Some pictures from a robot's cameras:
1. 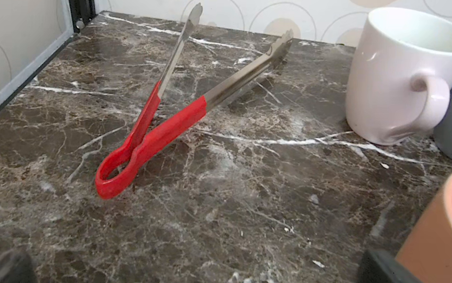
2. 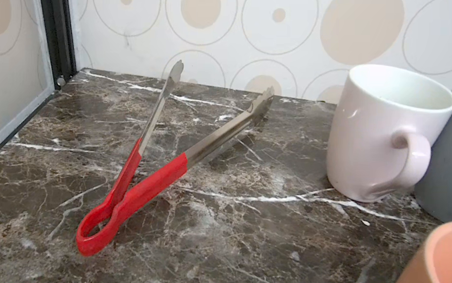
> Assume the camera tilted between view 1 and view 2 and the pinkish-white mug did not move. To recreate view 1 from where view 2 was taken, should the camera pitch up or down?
down
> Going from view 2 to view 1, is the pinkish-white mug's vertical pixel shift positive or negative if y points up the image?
positive
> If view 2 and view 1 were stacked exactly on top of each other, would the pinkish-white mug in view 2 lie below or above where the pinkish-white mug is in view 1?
below
